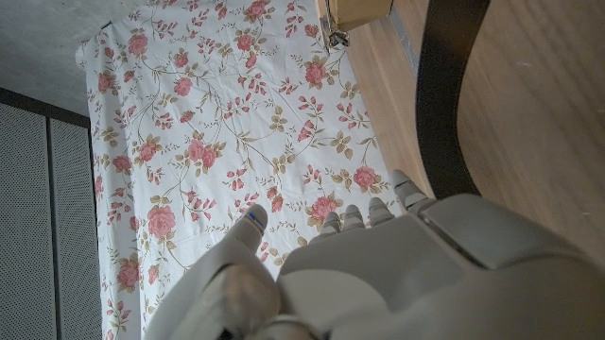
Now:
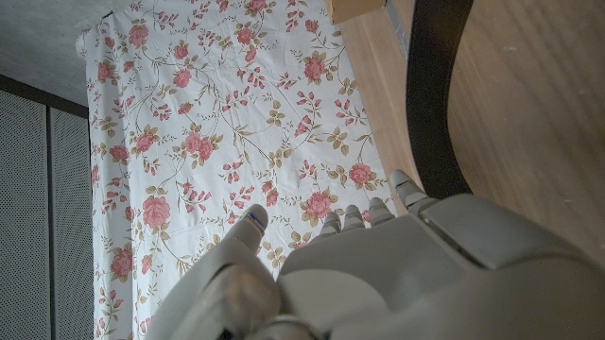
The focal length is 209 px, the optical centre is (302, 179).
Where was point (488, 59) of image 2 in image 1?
[500, 72]
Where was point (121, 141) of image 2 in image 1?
[124, 151]
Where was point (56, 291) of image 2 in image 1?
[61, 302]
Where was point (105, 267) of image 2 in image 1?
[112, 278]
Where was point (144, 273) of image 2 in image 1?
[151, 283]
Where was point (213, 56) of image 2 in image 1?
[213, 63]
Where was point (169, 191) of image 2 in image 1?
[174, 200]
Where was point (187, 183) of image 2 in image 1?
[191, 192]
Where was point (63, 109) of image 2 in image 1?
[63, 119]
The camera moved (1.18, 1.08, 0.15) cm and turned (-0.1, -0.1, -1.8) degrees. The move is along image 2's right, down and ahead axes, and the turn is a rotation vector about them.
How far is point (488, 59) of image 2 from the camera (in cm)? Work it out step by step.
Same point in image 1: (500, 72)
Lens distortion: small, but non-square pixels can throw off triangulation
Depth by eye ≈ 13.5 cm
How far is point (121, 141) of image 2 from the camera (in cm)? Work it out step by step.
Same point in image 1: (124, 151)
Lens distortion: small
Corrected for the turn = (124, 151) rotated by (0.1, 0.1, 1.8) degrees = (126, 145)
Parallax in x = 126 − 121 = 5 px, too small to triangulate
Depth by eye ≈ 65.5 cm
